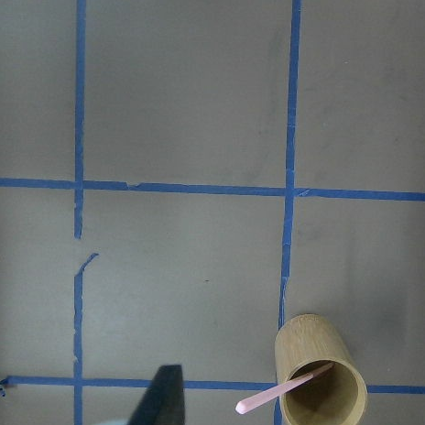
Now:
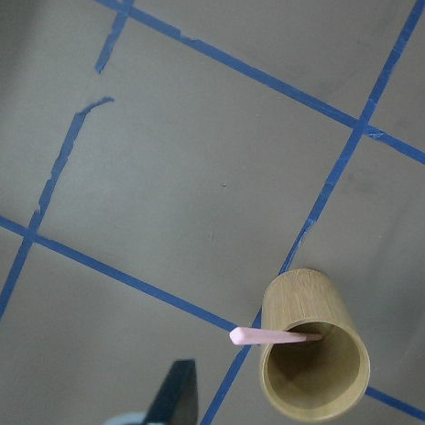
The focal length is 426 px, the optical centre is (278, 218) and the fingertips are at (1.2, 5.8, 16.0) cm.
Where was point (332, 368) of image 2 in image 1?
[343, 389]
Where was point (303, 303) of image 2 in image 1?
[296, 351]
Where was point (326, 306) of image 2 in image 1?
[314, 346]
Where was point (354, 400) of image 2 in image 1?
[361, 413]
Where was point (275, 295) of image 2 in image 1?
[279, 349]
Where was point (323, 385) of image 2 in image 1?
[340, 405]
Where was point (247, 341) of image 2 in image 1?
[252, 407]
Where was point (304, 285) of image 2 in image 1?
[296, 333]
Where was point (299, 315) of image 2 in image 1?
[294, 363]
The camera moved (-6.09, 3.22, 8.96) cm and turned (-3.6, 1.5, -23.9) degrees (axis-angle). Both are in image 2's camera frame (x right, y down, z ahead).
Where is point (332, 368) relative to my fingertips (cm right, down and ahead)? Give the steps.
Match in image 1: (343, 389)
Lens distortion: small
Corrected for the turn = (343, 389) rotated by (3.6, -1.5, 23.9) degrees = (263, 368)
Disparity in x = 263 − 332 = -69 px
Pixels from centre = 263 − 278 = -15 px
Depth = (focal length × move right − pixels from centre × move ahead) ÷ disparity = (426 × (-6.09) − (-15) × 8.96) ÷ (-69) = (-2594.34 − (-134.4)) ÷ (-69) = -2459.94 ÷ (-69) = 35.7 cm
Right of the camera = (x − centre x) × depth ÷ focal length = (332 − 278) × 35.7 ÷ 426 = 4.5 cm
Down from the camera = (y − centre y) × depth ÷ focal length = (368 − 218) × 35.7 ÷ 426 = 12.6 cm
From the fingertips = (right, down, depth) − fingertips = (4.5, 12.6, 35.7) − (1.2, 5.8, 16.0) = (3.3, 6.8, 19.7) cm
Would closing now pinch that exact spot? no
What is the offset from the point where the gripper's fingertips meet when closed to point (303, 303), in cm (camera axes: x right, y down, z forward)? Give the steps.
Match in image 1: (296, 351)
Lens distortion: small
Corrected for the turn = (296, 351) rotated by (3.6, -1.5, 23.9) degrees = (236, 317)
Disparity in x = 236 − 303 = -67 px
Pixels from centre = 236 − 278 = -42 px
Depth = (focal length × move right − pixels from centre × move ahead) ÷ disparity = (426 × (-6.09) − (-42) × 8.96) ÷ (-67) = (-2594.34 − (-376.32)) ÷ (-67) = -2218.02 ÷ (-67) = 33.1 cm
Right of the camera = (x − centre x) × depth ÷ focal length = (303 − 278) × 33.1 ÷ 426 = 1.9 cm
Down from the camera = (y − centre y) × depth ÷ focal length = (303 − 218) × 33.1 ÷ 426 = 6.6 cm
From the fingertips = (right, down, depth) − fingertips = (1.9, 6.6, 33.1) − (1.2, 5.8, 16.0) = (0.7, 0.8, 17.1) cm
Would closing now pinch that exact spot? no
